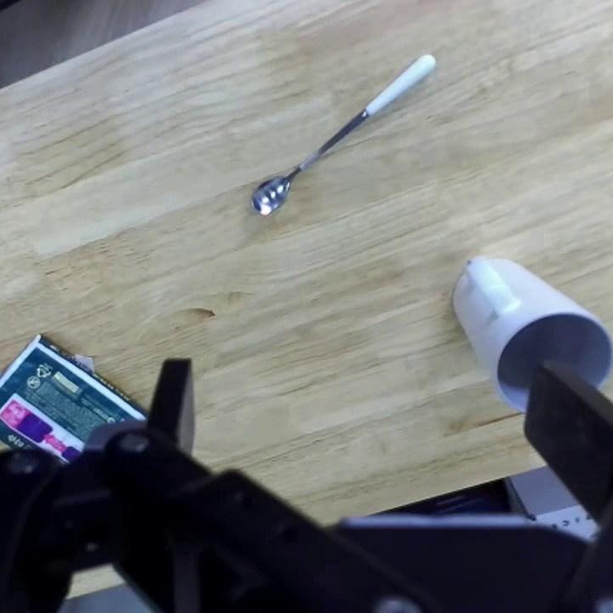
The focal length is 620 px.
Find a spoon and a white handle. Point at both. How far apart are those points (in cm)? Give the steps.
Spoon: pixel (268, 197), depth ≈ 51.1 cm
White handle: pixel (420, 69), depth ≈ 47.1 cm
Offset across the image ≈ 14.4 cm
Depth offset = 51.1 - 47.1 = 4.0 cm
Distance = sqrt(offset across the image^2 + depth offset^2) = sqrt(14.4^2 + 4.0^2) = 14.9 cm
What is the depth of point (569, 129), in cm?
49.4
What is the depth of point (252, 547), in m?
0.083
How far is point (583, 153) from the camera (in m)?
0.501
